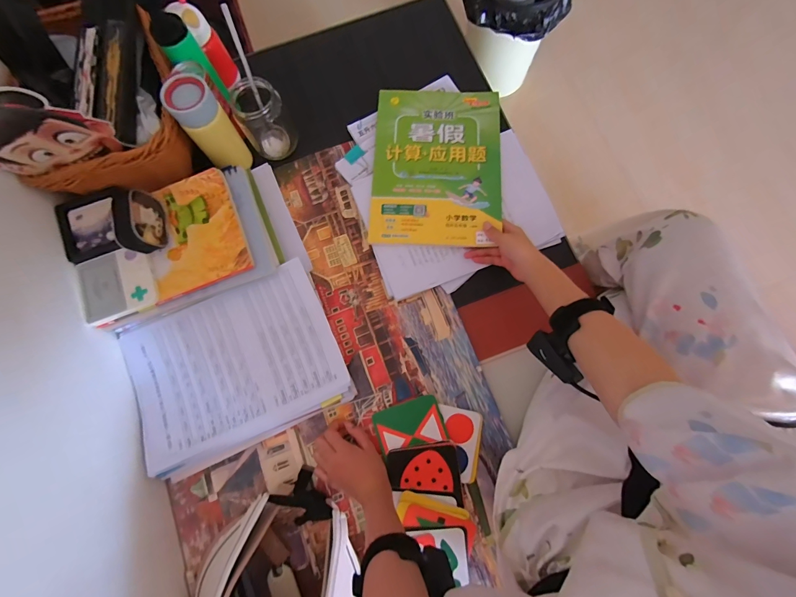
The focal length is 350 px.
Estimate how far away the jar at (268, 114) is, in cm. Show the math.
Opposite edges: (245, 78), (280, 160)
Physical size ≈ 15.0 cm
Size in pixels = sqrt((280 - 245)^2 + (160 - 78)^2) = 89 px
Depth = focal length * physical size / size in pixels = 350 * 15.0 / 89 = 59.0 cm
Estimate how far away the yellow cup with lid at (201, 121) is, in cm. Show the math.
Opposite edges: (172, 73), (233, 166)
Physical size ≈ 17.4 cm
Size in pixels = sqrt((233 - 172)^2 + (166 - 73)^2) = 111 px
Depth = focal length * physical size / size in pixels = 350 * 17.4 / 111 = 54.9 cm
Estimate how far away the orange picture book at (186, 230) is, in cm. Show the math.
Opposite edges: (77, 280), (238, 214)
Physical size ≈ 25.8 cm
Size in pixels = sqrt((238 - 77)^2 + (280 - 214)^2) = 174 px
Depth = focal length * physical size / size in pixels = 350 * 25.8 / 174 = 51.9 cm
